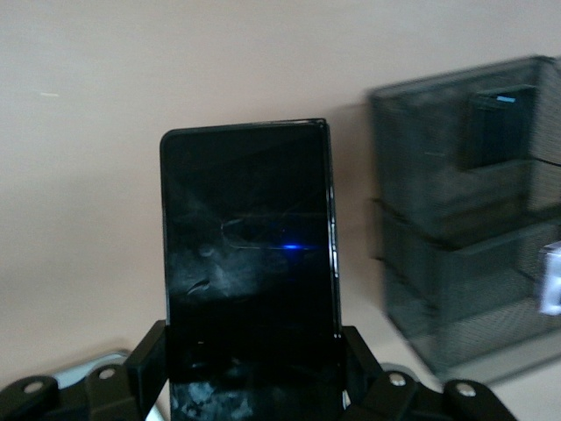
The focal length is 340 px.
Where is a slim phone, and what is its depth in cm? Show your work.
Location: (249, 263)
Edge pixels: (165, 275), (337, 269)
Span in pixels = sqrt((337 - 165)**2 + (275 - 269)**2) = 172 px
Real span ~ 7.3 cm
Depth = focal length * real span / span in pixels = 340 * 7.3 / 172 = 14.4 cm
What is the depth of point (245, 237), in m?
0.143
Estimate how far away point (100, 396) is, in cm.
9.9
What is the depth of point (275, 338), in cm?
14.1
